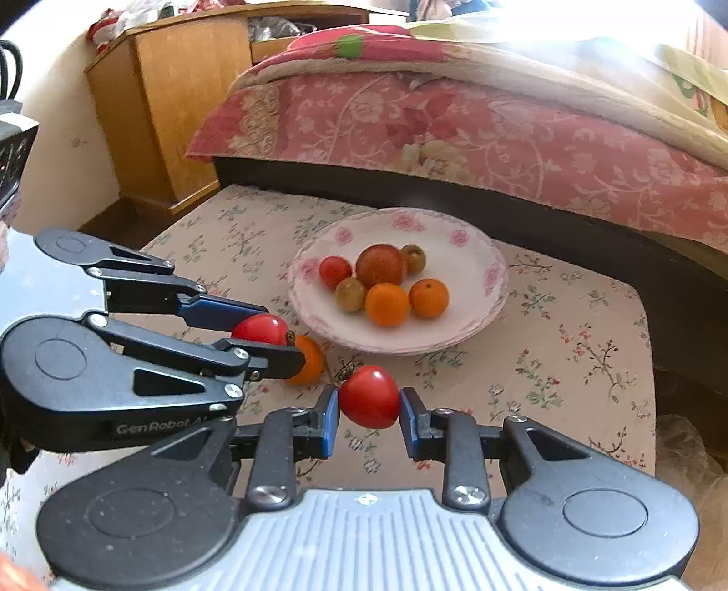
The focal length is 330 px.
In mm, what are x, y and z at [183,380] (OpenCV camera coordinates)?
(-58, 21, 96)

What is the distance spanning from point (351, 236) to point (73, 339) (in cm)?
27.4

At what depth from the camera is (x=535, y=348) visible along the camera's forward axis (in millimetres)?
243

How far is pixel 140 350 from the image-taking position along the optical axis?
99 millimetres

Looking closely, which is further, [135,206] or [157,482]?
[135,206]

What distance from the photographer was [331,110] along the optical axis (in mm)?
355

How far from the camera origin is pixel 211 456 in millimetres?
67

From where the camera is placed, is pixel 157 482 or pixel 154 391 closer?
pixel 157 482

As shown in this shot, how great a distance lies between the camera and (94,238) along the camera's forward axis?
137mm

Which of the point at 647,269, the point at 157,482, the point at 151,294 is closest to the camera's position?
the point at 157,482

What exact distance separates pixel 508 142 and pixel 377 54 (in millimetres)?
169

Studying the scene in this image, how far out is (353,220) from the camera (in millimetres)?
329

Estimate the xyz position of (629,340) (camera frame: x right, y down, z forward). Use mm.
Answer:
(231, 22, 231)

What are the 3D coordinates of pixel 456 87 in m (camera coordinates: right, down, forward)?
(0.092, -0.233, 0.281)

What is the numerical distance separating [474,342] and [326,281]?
131 millimetres

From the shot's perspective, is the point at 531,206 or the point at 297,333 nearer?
the point at 297,333

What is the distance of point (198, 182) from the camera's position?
79.8 cm

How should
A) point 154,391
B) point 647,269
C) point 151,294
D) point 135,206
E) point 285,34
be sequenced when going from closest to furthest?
point 154,391 < point 151,294 < point 647,269 < point 285,34 < point 135,206

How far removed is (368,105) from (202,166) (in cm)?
66.1

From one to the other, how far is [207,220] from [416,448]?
16.81 inches

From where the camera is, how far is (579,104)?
8.95 inches

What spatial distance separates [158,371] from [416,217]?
0.948 ft

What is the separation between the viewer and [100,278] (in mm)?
116
